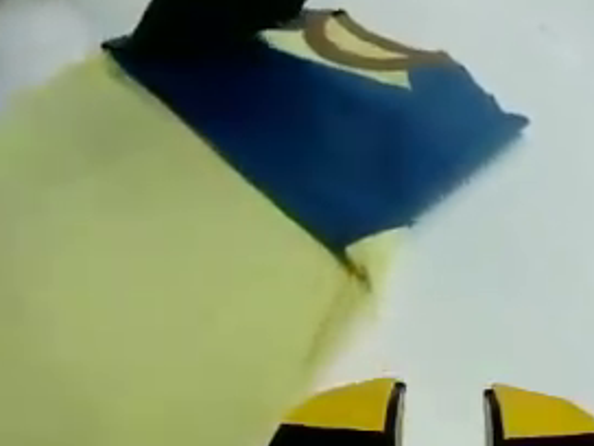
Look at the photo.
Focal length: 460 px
Operator: What's the z-distance of point (62, 274) from the camera? Answer in a sentence.
Robot: Looking through the camera, point (62, 274) is about 9.1in away.
Operator: What's the z-distance of point (282, 285) from the camera? Answer in a sentence.
Robot: Looking through the camera, point (282, 285) is about 8.5in away.
Operator: What's the z-distance of point (171, 385) from the camera? Answer in a sentence.
Robot: Looking through the camera, point (171, 385) is about 7.4in away.
Operator: What's the z-distance of point (514, 267) from the camera? Answer in a sentence.
Robot: Looking through the camera, point (514, 267) is about 8.2in away.
